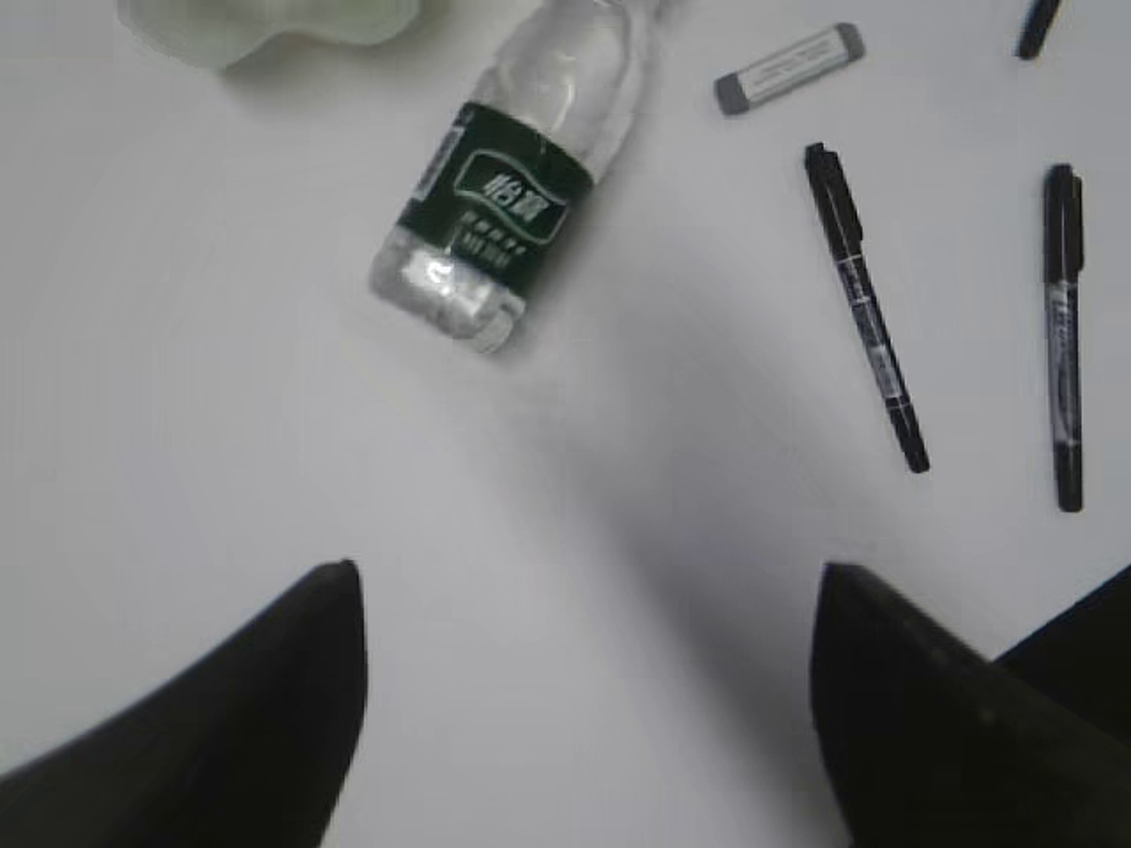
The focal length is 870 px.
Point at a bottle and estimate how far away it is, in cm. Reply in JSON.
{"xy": [539, 131], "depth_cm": 30.9}
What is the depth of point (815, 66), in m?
0.35
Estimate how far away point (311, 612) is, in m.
0.10
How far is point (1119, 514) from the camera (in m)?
0.35
